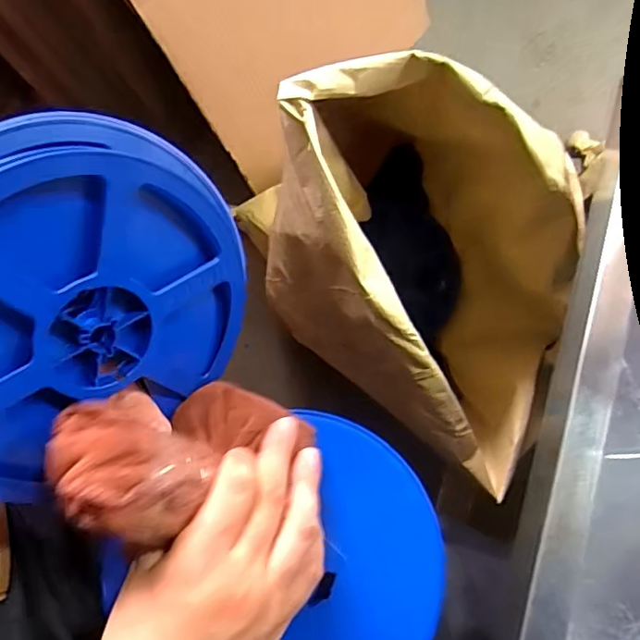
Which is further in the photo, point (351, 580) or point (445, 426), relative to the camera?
point (445, 426)

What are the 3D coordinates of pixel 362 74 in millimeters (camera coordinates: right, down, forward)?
(30, -177, 399)

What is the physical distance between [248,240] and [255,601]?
59.4 centimetres

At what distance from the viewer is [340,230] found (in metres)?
0.42

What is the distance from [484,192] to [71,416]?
16.53 inches

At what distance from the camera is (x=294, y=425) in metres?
0.33

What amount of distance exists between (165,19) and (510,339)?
53.1 cm

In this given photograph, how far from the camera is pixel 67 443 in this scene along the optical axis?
9.71 inches

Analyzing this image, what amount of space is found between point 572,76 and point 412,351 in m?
0.69

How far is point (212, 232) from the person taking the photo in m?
0.30

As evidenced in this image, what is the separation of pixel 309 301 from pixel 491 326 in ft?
0.70

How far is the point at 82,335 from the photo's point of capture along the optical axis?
0.27m

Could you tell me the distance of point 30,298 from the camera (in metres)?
0.25

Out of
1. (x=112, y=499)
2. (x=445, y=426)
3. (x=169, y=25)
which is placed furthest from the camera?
(x=169, y=25)

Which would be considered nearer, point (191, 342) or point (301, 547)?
point (301, 547)

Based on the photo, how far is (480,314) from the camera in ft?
2.09

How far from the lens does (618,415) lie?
342 millimetres

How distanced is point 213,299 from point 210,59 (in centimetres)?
49.3

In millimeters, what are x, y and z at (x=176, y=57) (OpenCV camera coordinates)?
(-172, -314, 666)

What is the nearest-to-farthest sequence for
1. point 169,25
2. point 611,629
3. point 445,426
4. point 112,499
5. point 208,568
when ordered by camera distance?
point 112,499, point 208,568, point 611,629, point 445,426, point 169,25

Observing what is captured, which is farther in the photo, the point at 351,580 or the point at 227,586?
the point at 351,580

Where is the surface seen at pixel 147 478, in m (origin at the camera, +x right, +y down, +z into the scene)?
(-0.077, 0.071, 0.249)

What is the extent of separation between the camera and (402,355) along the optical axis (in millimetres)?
465
